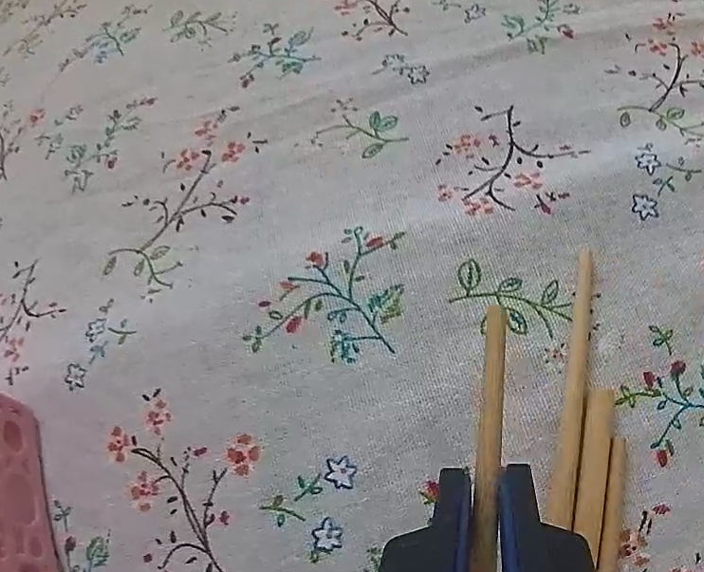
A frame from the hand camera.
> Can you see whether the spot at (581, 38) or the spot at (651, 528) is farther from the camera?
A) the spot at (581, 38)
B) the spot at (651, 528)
A
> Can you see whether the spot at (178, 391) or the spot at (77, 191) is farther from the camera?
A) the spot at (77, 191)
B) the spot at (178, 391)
A
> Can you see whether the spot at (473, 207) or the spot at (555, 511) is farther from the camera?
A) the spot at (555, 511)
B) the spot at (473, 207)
B
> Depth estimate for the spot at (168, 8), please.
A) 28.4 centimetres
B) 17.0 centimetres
A
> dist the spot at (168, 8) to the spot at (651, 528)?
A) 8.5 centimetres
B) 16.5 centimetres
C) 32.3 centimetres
C
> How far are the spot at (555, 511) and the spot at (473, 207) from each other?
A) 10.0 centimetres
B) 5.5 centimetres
A
